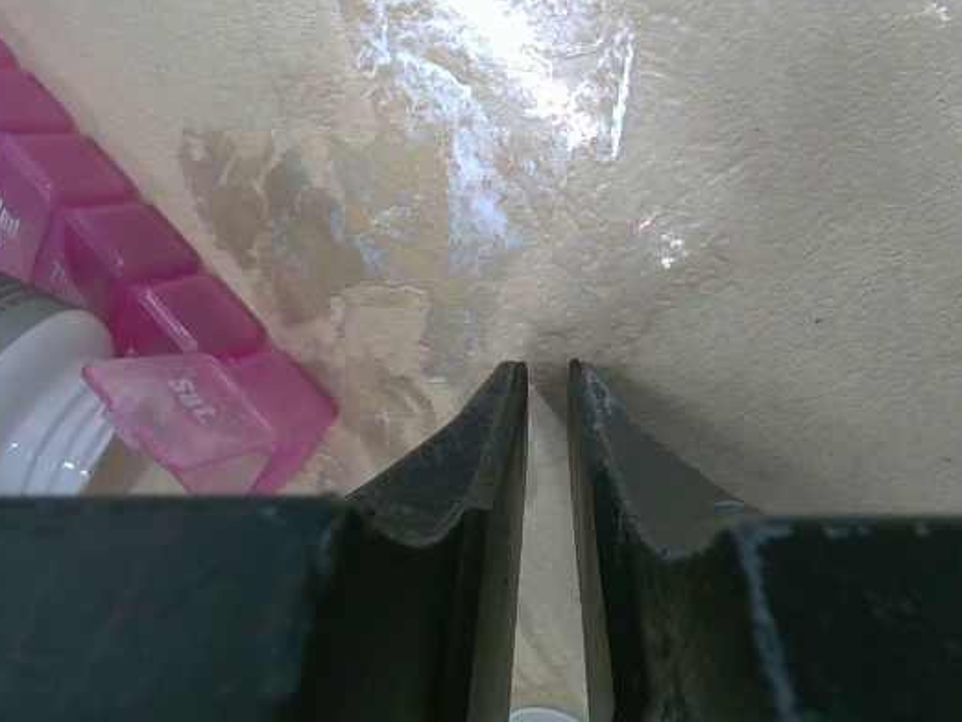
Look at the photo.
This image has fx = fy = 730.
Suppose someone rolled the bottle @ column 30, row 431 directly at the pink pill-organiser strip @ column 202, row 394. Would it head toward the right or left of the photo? right
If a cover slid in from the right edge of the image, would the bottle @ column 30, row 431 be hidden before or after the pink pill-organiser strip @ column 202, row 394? after
